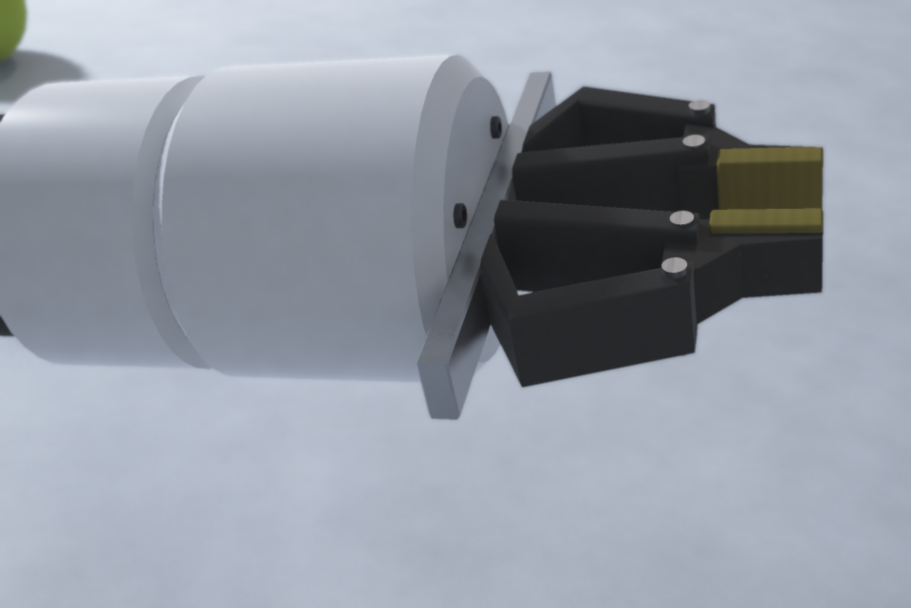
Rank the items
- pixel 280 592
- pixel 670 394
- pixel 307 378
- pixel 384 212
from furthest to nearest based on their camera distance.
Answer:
pixel 670 394 → pixel 280 592 → pixel 307 378 → pixel 384 212

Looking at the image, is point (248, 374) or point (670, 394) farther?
point (670, 394)

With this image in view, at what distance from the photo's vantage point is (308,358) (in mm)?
244

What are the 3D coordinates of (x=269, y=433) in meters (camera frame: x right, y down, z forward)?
(-0.072, 0.050, 0.454)

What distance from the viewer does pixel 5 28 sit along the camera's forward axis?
2.359 ft

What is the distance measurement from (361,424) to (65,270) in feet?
0.737

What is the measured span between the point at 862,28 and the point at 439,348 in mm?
717

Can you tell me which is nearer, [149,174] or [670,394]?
[149,174]

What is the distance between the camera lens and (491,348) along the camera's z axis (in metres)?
0.259

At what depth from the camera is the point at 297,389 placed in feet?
1.568

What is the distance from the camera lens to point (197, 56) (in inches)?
30.27

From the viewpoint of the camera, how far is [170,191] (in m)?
0.236

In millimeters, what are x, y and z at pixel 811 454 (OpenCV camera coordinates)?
(136, 57, 450)

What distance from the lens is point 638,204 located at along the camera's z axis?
0.252m

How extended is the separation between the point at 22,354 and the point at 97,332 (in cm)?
26.1

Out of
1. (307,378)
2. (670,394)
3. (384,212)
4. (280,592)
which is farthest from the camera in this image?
(670,394)

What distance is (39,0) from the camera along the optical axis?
0.851 meters

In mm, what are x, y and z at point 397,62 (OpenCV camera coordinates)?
(-12, -50, 243)

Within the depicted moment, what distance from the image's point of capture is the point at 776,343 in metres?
0.511

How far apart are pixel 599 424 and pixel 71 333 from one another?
0.827 ft

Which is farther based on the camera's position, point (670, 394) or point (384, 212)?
point (670, 394)

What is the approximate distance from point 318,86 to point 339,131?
1.5 centimetres
